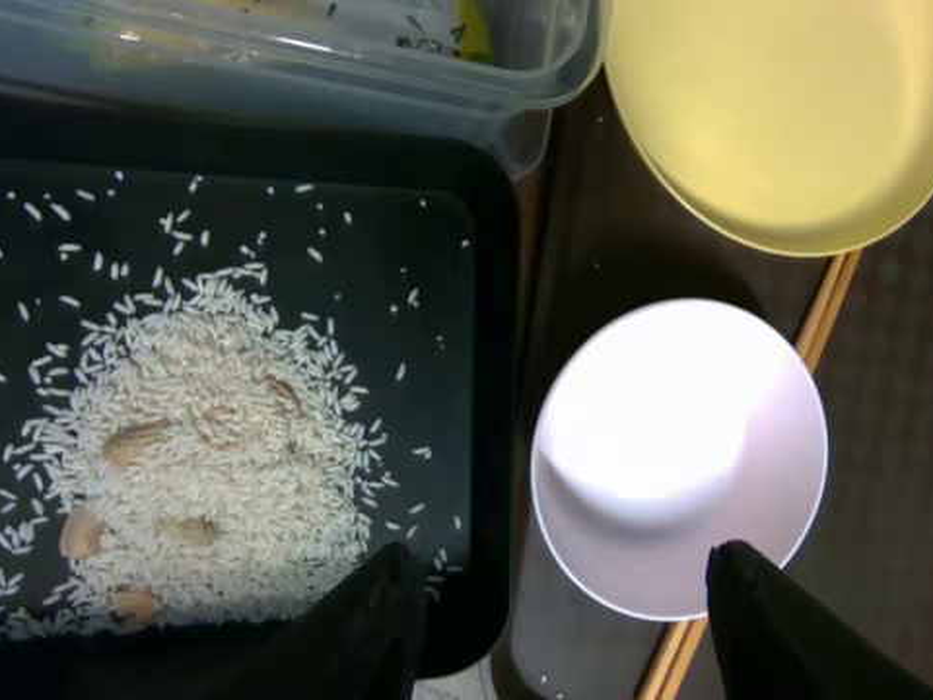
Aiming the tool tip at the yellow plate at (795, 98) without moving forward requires eleven centimetres to the right and five centimetres up.
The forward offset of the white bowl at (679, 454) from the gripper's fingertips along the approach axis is sixteen centimetres.
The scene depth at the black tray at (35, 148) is twenty centimetres.
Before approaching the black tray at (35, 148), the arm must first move seventeen centimetres to the left and four centimetres up.
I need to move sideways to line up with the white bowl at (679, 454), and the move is five centimetres to the right.
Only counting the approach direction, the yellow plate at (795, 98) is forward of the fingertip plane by twenty-four centimetres.
